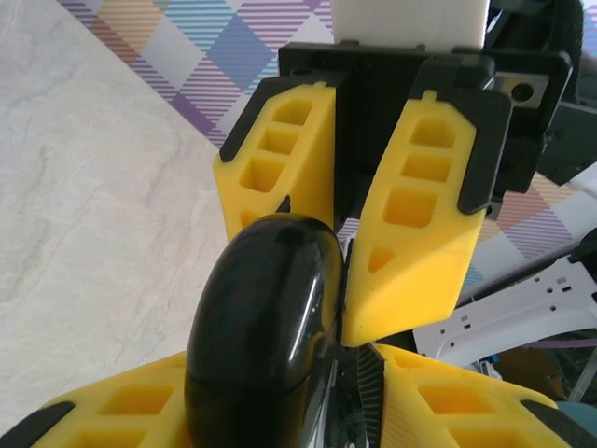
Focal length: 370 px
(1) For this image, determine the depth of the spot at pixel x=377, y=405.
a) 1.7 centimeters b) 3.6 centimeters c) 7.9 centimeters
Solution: c) 7.9 centimeters
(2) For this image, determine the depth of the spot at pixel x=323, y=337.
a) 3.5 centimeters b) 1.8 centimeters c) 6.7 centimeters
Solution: c) 6.7 centimeters
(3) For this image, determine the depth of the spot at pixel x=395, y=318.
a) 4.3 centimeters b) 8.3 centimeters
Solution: b) 8.3 centimeters
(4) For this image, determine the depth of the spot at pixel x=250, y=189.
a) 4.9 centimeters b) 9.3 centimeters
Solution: b) 9.3 centimeters
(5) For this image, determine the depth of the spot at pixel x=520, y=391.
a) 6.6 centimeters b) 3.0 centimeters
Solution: a) 6.6 centimeters
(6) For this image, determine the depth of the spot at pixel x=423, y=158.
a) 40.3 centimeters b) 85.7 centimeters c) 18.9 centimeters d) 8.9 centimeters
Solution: d) 8.9 centimeters
